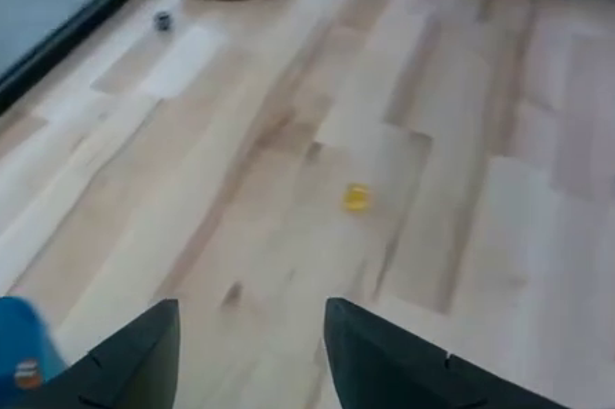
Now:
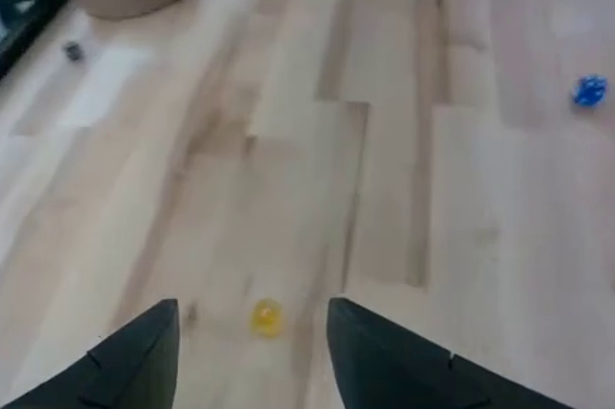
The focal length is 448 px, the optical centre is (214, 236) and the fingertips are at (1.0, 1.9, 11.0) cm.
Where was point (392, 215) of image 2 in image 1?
[431, 245]
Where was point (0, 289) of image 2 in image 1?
[64, 233]
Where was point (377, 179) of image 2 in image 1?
[424, 210]
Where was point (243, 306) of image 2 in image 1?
[282, 295]
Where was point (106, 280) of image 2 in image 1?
[162, 247]
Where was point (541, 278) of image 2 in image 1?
[554, 333]
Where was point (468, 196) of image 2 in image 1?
[505, 244]
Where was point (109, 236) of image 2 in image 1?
[171, 206]
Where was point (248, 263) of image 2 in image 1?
[293, 260]
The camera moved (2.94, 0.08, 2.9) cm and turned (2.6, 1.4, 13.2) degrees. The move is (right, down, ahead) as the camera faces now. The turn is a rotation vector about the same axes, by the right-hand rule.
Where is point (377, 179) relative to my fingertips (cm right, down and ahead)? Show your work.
Same point in image 1: (424, 210)
Lens distortion: small, but there's too little parallax to triangulate reliably
Depth by eye ≈ 29.5 cm
Right of the camera = (x - centre x) × depth / focal length = (377 - 214) × 29.5 / 448 = 10.7 cm
Down from the camera = (y - centre y) × depth / focal length = (179 - 236) × 29.5 / 448 = -3.8 cm
From the fingertips = (right, down, depth) - fingertips = (10.7, -3.8, 29.5) - (1.0, 1.9, 11.0) = (9.7, -5.7, 18.5) cm
If I closed now, would that point be between the fingertips? no
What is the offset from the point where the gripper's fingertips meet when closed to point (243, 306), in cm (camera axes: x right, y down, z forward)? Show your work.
Same point in image 1: (282, 295)
Lens distortion: small
Corrected for the turn = (282, 295) rotated by (-2.6, -1.4, -13.2) degrees = (285, 299)
Disparity in x = 285 - 243 = 42 px
Pixels from centre = 285 - 214 = 71 px
Depth = (focal length × move right - pixels from centre × move ahead) / disparity = (448 × 2.94 - 71 × 2.9) / 42 = (1317.12 - 205.9) / 42 = 1111.22 / 42 = 26.5 cm
Right of the camera = (x - centre x) × depth / focal length = (243 - 214) × 26.5 / 448 = 1.7 cm
Down from the camera = (y - centre y) × depth / focal length = (306 - 236) × 26.5 / 448 = 4.1 cm
From the fingertips = (right, down, depth) - fingertips = (1.7, 4.1, 26.5) - (1.0, 1.9, 11.0) = (0.7, 2.2, 15.5) cm
If I closed now, would that point be between the fingertips? no
